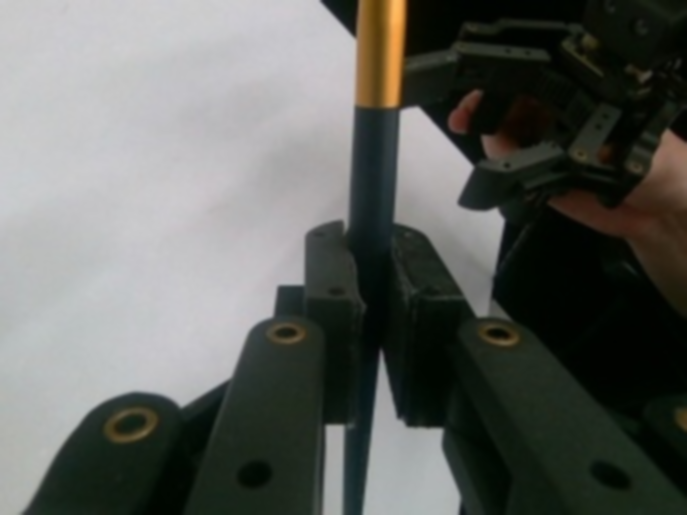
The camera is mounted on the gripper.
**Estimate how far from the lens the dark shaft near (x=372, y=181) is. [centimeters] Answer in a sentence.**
Along the camera's viewing axis, the dark shaft near (x=372, y=181) is 9.0 cm out.

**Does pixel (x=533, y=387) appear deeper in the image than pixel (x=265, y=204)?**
no

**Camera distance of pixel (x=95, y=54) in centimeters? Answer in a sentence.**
The camera sees pixel (x=95, y=54) at a depth of 23.9 cm.

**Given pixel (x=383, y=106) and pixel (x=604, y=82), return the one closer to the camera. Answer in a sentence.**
Of pixel (x=383, y=106) and pixel (x=604, y=82), the lower depth value goes to pixel (x=383, y=106).

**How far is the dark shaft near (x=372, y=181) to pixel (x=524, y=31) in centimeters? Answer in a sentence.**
The real-world distance between the dark shaft near (x=372, y=181) and pixel (x=524, y=31) is approximately 20.8 cm.

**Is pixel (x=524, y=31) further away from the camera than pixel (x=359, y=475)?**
yes

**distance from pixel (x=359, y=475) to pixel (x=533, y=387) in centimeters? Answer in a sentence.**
The segment joining pixel (x=359, y=475) and pixel (x=533, y=387) has a length of 6.5 cm.

